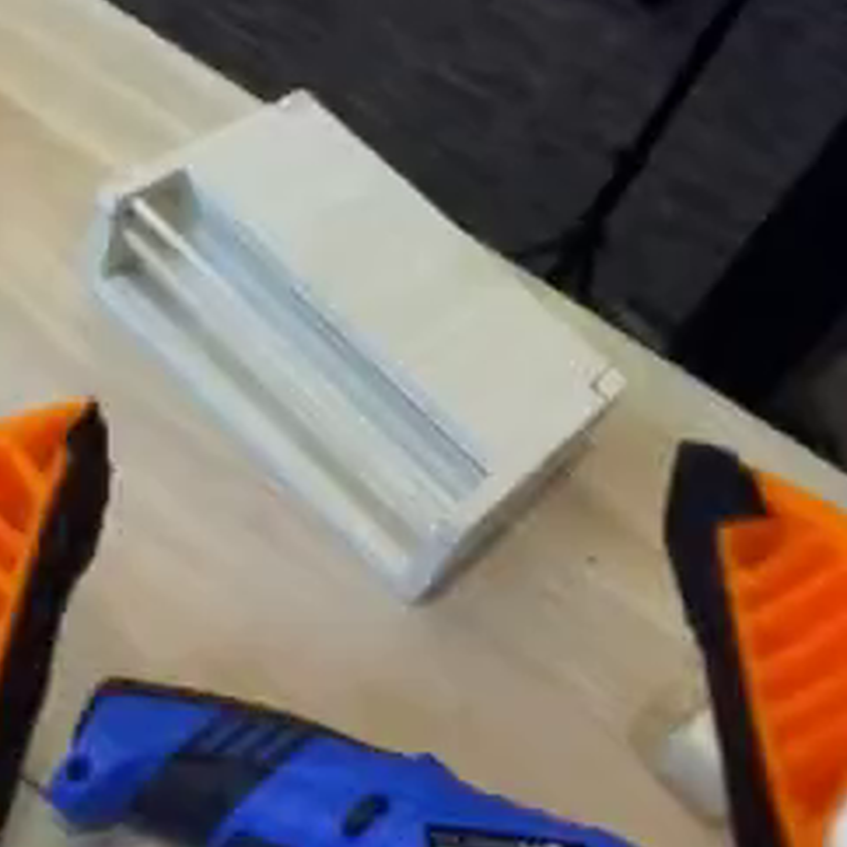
What's the white box at (348,369)'s width, in m? Return JSON.
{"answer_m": 0.122}
How long do you think the white box at (348,369) is, in m? Return JSON.
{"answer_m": 0.185}
Now determine: the white box at (348,369) or the blue screwdriver at (383,824), which is farther from the camera? Return JSON.
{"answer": "white box"}
